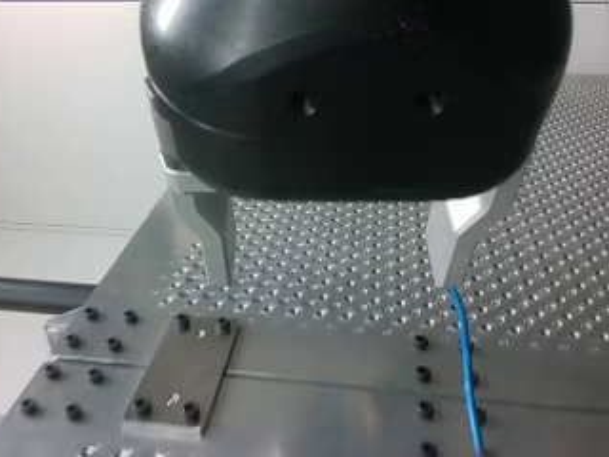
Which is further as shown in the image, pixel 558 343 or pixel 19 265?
pixel 19 265

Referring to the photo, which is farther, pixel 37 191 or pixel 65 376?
pixel 37 191

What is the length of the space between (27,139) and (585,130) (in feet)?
4.93

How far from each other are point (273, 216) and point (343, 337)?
0.607ft

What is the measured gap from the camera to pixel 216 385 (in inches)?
14.35

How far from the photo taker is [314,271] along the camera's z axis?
48.2 cm

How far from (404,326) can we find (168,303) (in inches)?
7.08

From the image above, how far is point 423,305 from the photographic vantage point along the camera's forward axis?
444 millimetres

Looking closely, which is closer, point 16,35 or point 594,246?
point 594,246

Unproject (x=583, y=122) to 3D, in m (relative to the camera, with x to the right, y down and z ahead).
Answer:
(0.361, -0.137, 0.767)

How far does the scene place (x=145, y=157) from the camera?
5.457 ft

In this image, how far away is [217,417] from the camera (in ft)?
1.14

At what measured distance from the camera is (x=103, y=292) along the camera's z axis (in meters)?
0.46

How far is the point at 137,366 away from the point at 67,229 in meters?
1.61

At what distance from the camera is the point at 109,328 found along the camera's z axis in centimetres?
41.8

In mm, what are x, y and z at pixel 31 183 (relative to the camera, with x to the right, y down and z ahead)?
(-840, -137, 1771)

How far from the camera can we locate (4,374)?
4.388ft
